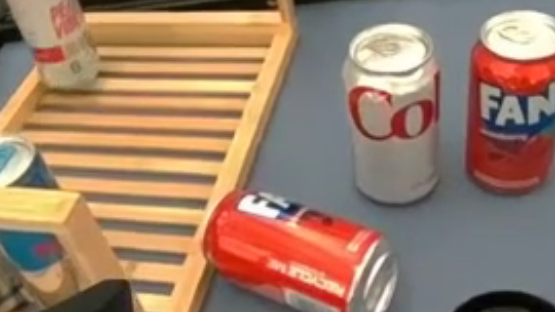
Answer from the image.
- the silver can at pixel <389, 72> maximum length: 12.5 cm
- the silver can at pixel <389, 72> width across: 6.0 cm
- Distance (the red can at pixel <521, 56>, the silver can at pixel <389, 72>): 8.2 cm
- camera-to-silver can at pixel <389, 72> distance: 41.8 cm
